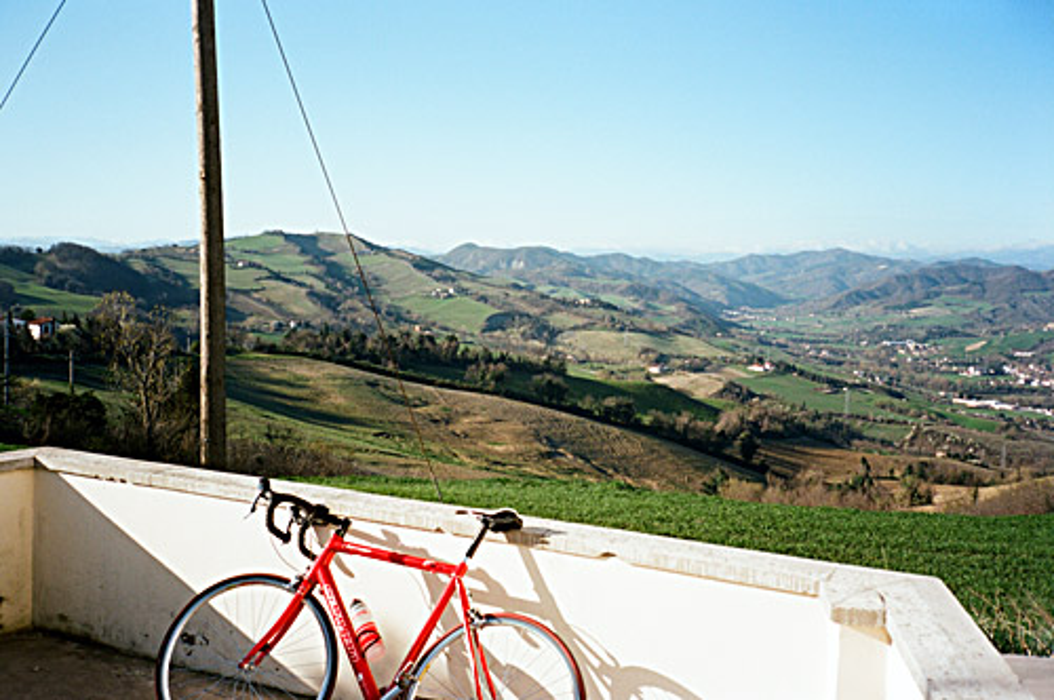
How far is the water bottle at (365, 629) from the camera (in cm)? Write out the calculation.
Edges: (355, 598), (377, 658)
Actual size ≈ 18.4 cm
Size in pixels = sqrt((377 - 355)^2 + (658 - 598)^2) = 64 px
Focal length ≈ 890 px
Depth = focal length * actual size / size in pixels = 890 * 18.4 / 64 = 255.9 cm
